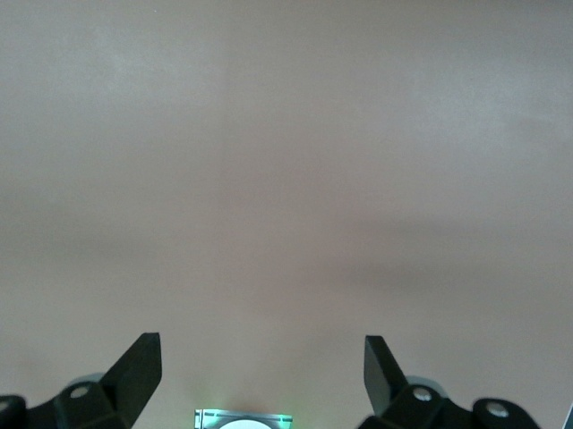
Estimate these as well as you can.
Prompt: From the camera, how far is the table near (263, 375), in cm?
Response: 68.1 cm

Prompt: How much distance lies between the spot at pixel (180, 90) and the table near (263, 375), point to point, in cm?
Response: 54.6 cm

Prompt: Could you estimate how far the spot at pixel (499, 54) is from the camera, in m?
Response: 0.542 m

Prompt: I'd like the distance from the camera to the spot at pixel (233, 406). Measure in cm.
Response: 69.9 cm

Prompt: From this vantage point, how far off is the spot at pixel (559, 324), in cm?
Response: 67.0 cm

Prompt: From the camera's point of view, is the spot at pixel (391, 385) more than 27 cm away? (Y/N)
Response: N

